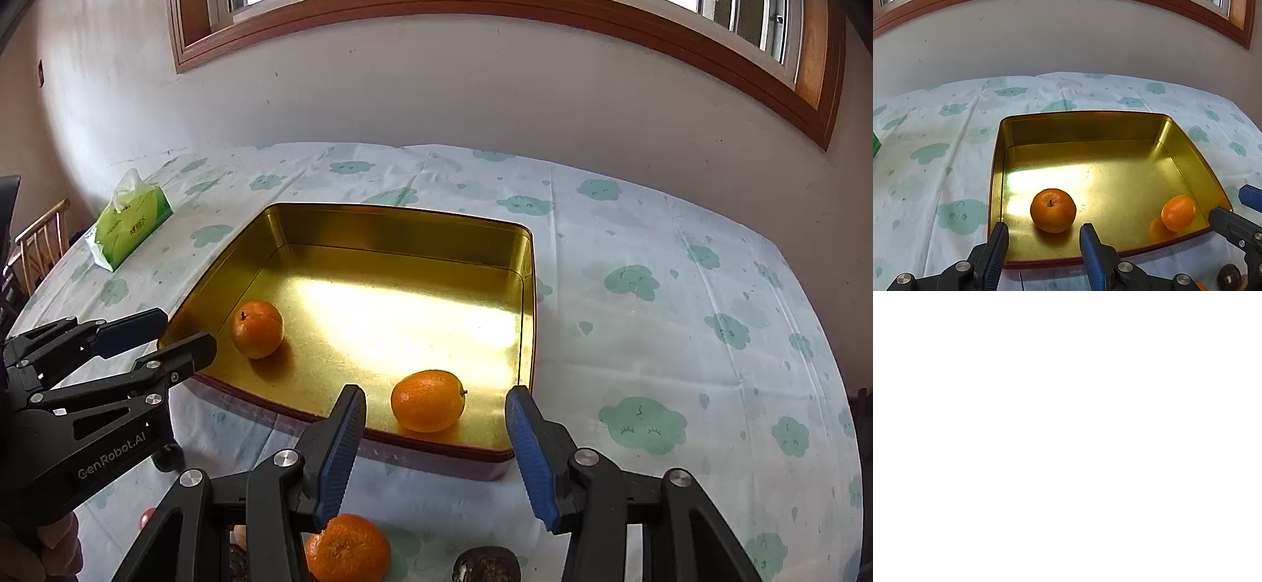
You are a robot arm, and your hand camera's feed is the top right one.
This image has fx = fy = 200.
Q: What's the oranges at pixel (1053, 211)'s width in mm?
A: The oranges at pixel (1053, 211) measures 42 millimeters across.
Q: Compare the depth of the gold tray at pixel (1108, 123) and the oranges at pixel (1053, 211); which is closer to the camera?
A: Weighing the gold tray at pixel (1108, 123) against the oranges at pixel (1053, 211) for camera distance, the nearer is the oranges.
